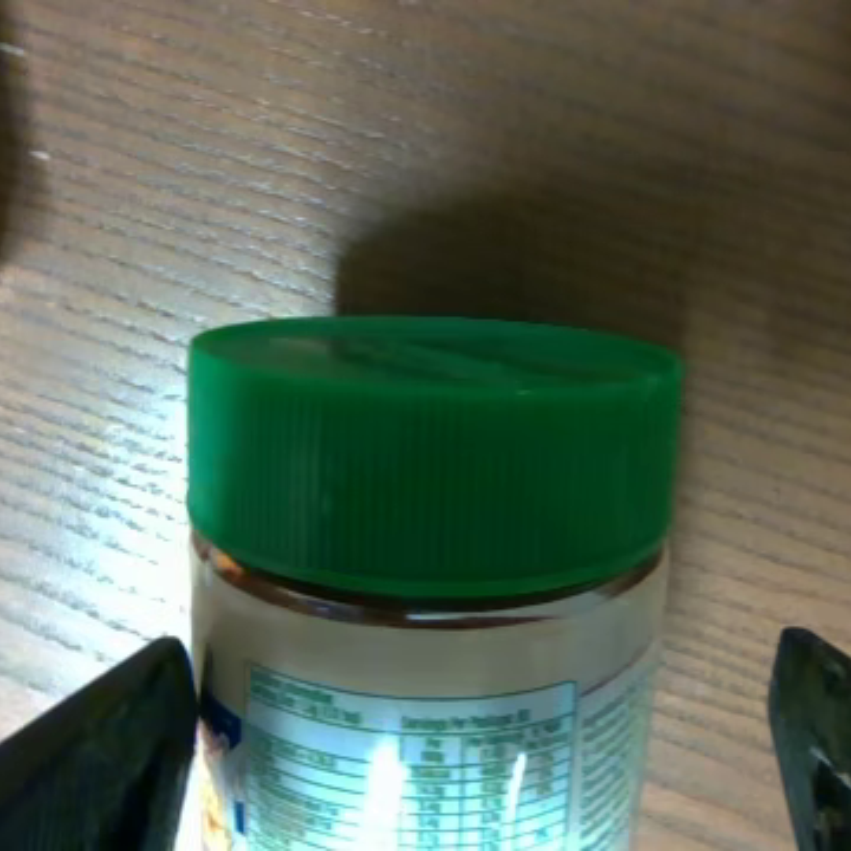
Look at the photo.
wrist camera: gripper needs up or down to point at the green lid?
Answer:
Up.
